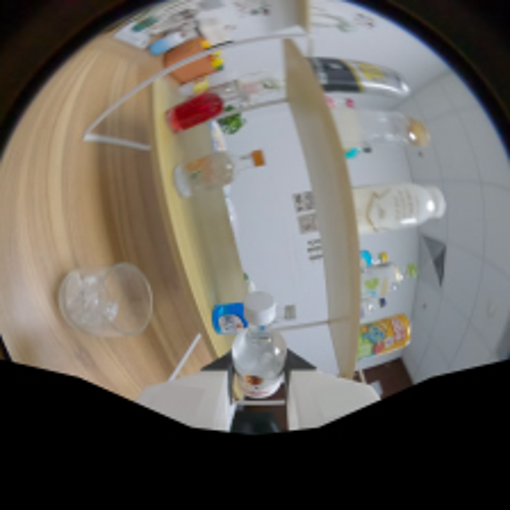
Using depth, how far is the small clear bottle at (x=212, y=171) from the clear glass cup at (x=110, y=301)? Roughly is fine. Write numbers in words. One hundred eighty-six millimetres
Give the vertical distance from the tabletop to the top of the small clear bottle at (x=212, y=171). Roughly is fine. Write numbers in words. Two hundred fifty millimetres
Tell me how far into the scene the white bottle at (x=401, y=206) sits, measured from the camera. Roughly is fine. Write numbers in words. One hundred fifty-seven millimetres
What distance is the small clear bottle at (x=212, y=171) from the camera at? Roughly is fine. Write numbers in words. One hundred eighty-one millimetres
